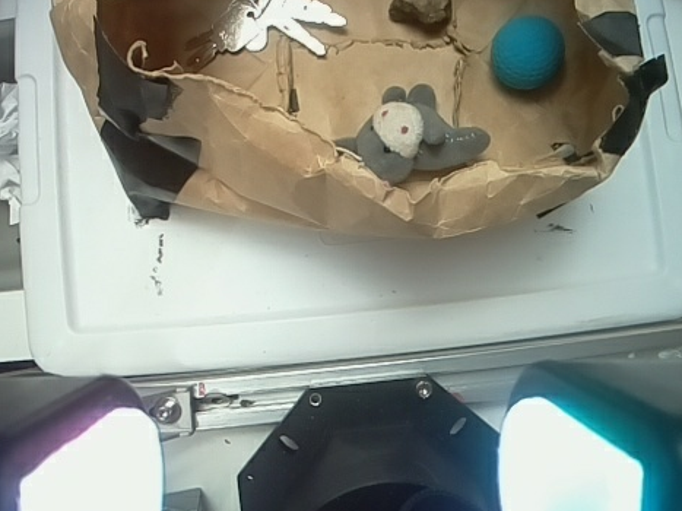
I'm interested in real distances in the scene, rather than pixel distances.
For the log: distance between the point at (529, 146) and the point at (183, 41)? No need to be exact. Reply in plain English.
The point at (183, 41) lies at a distance from the point at (529, 146) of about 22 centimeters.
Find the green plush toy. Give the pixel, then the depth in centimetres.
This photo doesn't show any green plush toy.
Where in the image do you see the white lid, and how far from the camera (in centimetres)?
(351, 288), 29 centimeters
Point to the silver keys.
(265, 15)
